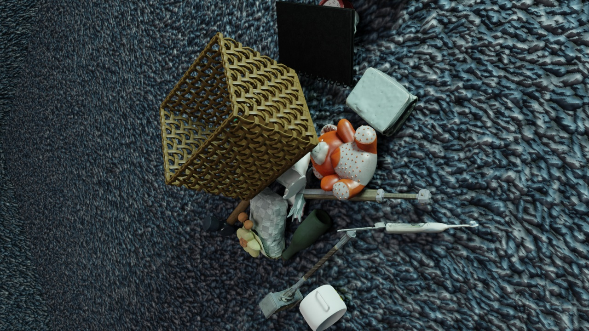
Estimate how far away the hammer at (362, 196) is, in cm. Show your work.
Opposite edges: (290, 210), (429, 191)
Real span parallel to the image plane ≈ 30.4 cm
Apparent span = √((429 − 290)² + (210 − 191)²) = 140 px
Focal length ≈ 420 px
Distance = focal length × real span ÷ apparent span = 420 × 30.4 ÷ 140 = 91.2 cm
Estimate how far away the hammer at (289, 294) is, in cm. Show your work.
Opposite edges: (261, 310), (355, 235)
Real span parallel to the image plane ≈ 27.8 cm
Apparent span = √((355 − 261)² + (310 − 235)²) = 120 px
Distance = focal length × real span ÷ apparent span = 420 × 27.8 ÷ 120 = 97.3 cm
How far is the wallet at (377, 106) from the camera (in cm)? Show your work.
Opposite edges: (356, 83), (406, 119)
Real span parallel to the image plane ≈ 12.7 cm
Apparent span = √((406 − 356)² + (119 − 83)²) = 62 px
Distance = focal length × real span ÷ apparent span = 420 × 12.7 ÷ 62 = 86.0 cm
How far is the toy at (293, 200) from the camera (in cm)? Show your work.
Opposite edges: (298, 180), (298, 221)
Real span parallel to the image plane ≈ 10.0 cm
Apparent span = 221 − 180 = 41 px
Distance = focal length × real span ÷ apparent span = 420 × 10.0 ÷ 41 = 102.4 cm
